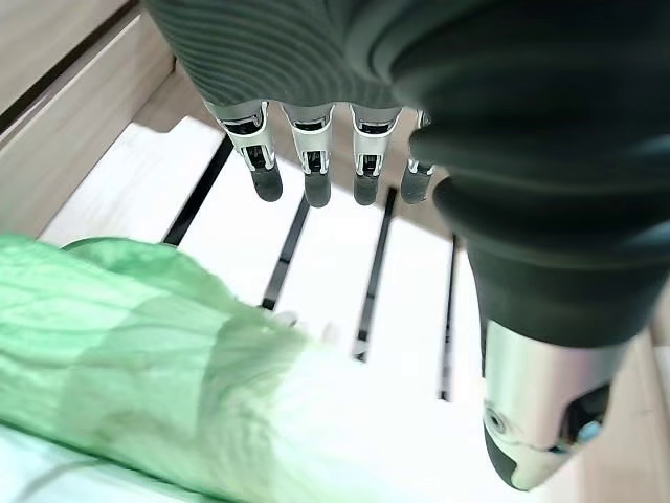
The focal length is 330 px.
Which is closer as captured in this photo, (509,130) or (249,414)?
(509,130)

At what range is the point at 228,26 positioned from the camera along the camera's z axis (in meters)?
0.068

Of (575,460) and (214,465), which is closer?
(214,465)

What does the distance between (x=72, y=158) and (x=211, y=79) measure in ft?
0.500

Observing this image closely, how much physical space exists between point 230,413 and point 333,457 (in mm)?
69

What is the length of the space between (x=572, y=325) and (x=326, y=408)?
18.3cm

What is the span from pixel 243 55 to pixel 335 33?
0.087 ft

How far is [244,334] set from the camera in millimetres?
204

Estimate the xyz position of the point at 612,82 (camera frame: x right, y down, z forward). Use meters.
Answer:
(0.031, -0.022, 0.037)

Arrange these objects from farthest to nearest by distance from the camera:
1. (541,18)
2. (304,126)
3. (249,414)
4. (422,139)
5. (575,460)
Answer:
(575,460) → (249,414) → (304,126) → (422,139) → (541,18)

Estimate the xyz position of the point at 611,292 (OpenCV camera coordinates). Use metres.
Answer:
(0.039, 0.003, 0.048)

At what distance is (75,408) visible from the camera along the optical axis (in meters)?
0.159

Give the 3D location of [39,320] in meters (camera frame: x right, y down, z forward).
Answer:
(-0.150, 0.024, 0.164)

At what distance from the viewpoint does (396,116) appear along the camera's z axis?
0.134 metres

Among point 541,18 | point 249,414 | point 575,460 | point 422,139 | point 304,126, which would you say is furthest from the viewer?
point 575,460

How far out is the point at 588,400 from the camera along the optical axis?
0.200ft

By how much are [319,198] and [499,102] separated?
14.4cm

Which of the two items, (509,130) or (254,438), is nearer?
(509,130)

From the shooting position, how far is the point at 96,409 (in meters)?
0.162

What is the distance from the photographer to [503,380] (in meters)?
0.066

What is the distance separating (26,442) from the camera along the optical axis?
15.1cm

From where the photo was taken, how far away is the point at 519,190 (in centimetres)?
4.7

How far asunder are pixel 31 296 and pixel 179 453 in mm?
109
